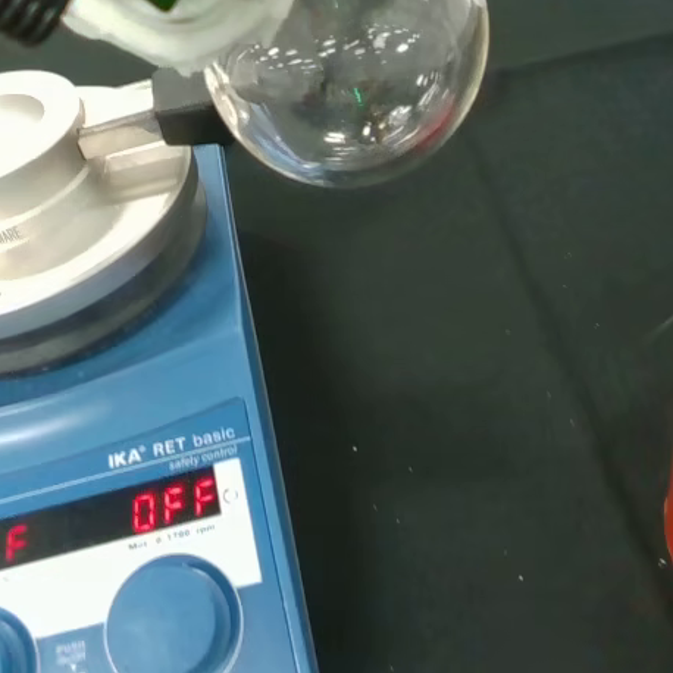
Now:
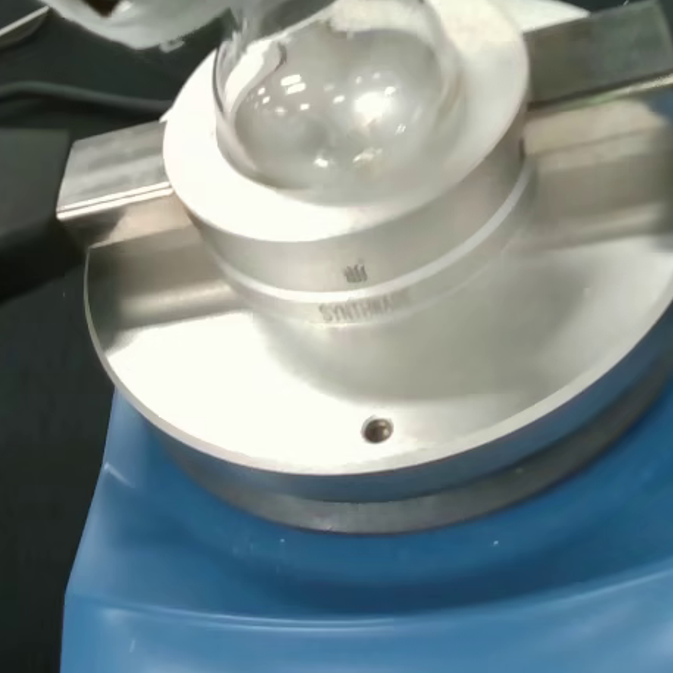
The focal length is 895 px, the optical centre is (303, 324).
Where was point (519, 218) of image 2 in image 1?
[88, 188]
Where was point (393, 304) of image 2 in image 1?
[11, 236]
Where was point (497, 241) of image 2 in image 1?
[72, 202]
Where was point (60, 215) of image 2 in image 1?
out of view
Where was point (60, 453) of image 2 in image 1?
out of view
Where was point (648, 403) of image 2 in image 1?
[167, 292]
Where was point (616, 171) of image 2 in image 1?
[144, 168]
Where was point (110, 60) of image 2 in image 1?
out of view
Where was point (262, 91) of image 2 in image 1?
out of view
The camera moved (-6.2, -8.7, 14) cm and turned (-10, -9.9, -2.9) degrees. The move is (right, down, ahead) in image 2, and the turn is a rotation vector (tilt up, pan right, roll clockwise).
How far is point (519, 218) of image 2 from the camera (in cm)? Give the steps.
In image 1: (88, 188)
Lens distortion: small
Without the rotation = (88, 188) rotated by (10, 9.9, 2.9) degrees = (252, 20)
Parallax in x = 252 - 519 = -267 px
Pixels from centre = 252 - 303 = -51 px
Depth = (focal length × move right - pixels from centre × move ahead) / parallax = (895 × (-6.2) - (-51) × 14) / (-267) = (-5549 - (-714)) / (-267) = -4835 / (-267) = 18.1 cm
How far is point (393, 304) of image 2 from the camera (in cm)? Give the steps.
In image 1: (11, 236)
Lens distortion: small
Without the rotation = (11, 236) rotated by (10, 9.9, 2.9) degrees = (177, 70)
Parallax in y = 70 - 304 = -234 px
Pixels from centre = 70 - 324 = -254 px
Depth = (focal length × move down - pixels from centre × move ahead) / parallax = (895 × (-8.7) - (-254) × 14) / (-234) = (-7786.5 - (-3556)) / (-234) = -4230.5 / (-234) = 18.1 cm
